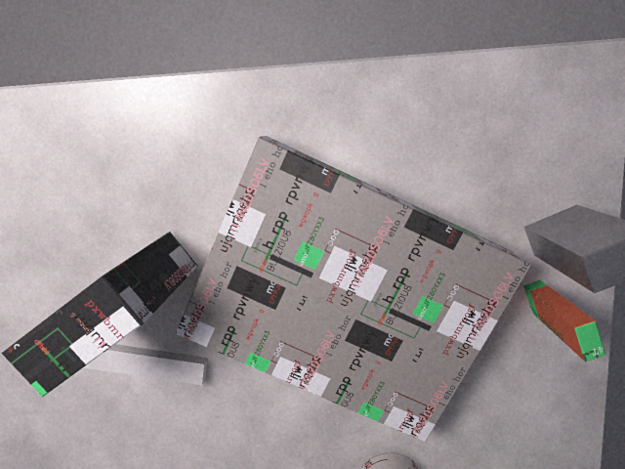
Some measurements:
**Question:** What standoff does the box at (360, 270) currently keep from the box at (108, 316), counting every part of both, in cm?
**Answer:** around 0.8 centimeters

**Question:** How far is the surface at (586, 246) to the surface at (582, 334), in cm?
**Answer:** around 5.2 centimeters

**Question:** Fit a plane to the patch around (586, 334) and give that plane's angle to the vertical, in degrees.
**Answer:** around 90°

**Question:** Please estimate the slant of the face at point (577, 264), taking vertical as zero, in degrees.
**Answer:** around 0°

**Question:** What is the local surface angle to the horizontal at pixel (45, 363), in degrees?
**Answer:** around 0°

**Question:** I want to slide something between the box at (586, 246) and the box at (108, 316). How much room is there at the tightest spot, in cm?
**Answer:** around 23.8 centimeters

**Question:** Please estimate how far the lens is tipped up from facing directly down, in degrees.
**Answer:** around 13°

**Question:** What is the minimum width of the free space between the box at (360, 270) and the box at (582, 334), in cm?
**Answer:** around 2.0 centimeters

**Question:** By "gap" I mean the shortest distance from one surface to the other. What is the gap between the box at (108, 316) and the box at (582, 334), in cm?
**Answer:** around 24.1 centimeters

